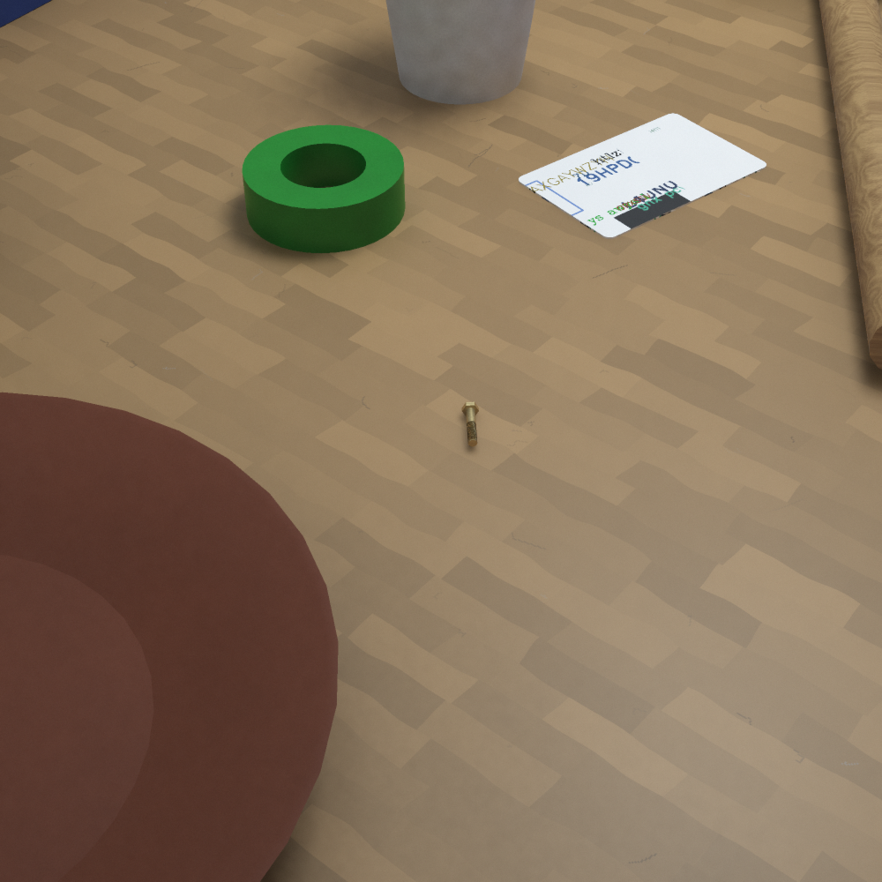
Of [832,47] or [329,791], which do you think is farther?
[832,47]

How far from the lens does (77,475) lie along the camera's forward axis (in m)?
0.43

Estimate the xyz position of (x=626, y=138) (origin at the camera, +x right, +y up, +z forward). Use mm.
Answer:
(75, 123, 597)

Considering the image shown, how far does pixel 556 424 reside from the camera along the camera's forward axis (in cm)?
46.5

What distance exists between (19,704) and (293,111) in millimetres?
320

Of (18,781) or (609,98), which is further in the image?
(609,98)

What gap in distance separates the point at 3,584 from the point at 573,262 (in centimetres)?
23.5

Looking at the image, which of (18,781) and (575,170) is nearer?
(18,781)

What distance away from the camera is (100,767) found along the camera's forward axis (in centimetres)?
36.2

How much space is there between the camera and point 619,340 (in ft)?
1.63

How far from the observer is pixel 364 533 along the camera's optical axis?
429mm

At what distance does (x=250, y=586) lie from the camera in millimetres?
390

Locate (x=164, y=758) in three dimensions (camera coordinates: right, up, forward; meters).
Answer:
(-0.068, -0.078, 0.362)

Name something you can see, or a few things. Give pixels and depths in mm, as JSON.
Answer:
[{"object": "card", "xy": [641, 175], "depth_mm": 576}]

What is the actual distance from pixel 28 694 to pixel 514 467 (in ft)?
0.52

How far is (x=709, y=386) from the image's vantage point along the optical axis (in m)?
0.48

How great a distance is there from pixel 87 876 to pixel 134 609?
3.26 inches

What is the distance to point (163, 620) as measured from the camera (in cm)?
39.4
